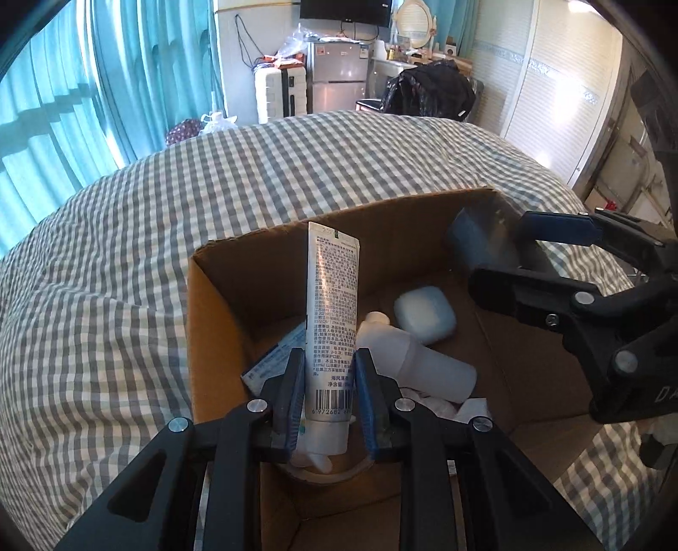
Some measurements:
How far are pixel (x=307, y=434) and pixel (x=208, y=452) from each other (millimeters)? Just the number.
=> 53
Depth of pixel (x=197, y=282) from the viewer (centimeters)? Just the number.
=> 12.9
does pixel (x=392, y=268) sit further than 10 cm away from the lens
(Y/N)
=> Y
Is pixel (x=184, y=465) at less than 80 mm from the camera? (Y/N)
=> Y
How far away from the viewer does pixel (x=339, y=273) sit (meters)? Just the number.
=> 0.128
